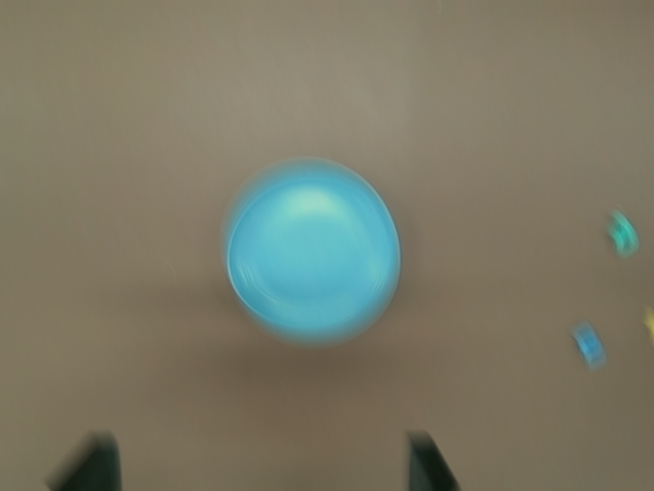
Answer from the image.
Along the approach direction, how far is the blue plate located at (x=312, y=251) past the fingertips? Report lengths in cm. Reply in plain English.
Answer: Along the tool axis, the blue plate located at (x=312, y=251) sits beyond the tool tip by 41.8 cm.
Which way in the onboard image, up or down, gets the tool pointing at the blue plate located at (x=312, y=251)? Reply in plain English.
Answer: Going by the hand-eye camera, the hand must shift toward the blue plate located at (x=312, y=251) up.
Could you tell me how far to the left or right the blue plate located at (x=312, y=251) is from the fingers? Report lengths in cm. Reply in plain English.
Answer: Seen from the wrist camera, the blue plate located at (x=312, y=251) is offset from the fingertips by 2.9 cm to the right.
